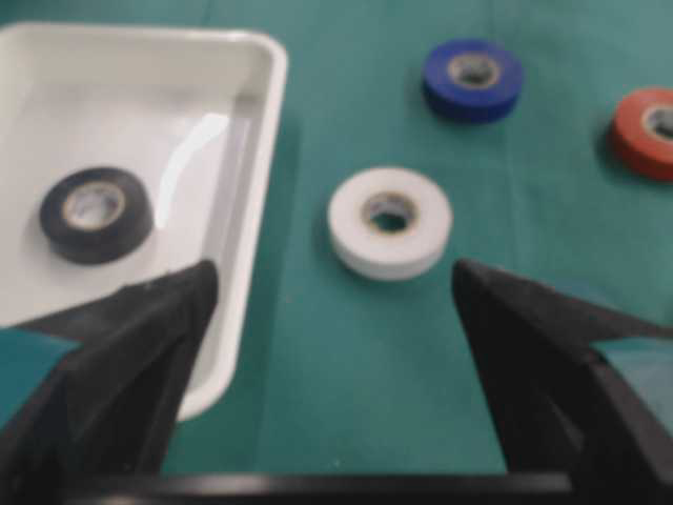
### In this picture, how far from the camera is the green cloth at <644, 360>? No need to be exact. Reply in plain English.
Looks like 9 cm.

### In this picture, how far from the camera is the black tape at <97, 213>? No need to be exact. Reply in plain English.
Looks like 43 cm.

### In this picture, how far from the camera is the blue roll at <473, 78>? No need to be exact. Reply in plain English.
Looks like 50 cm.

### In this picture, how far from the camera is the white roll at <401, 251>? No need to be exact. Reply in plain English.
Looks like 40 cm.

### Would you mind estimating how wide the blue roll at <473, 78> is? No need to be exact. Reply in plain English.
7 cm, roughly.

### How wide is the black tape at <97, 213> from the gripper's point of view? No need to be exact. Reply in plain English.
Approximately 6 cm.

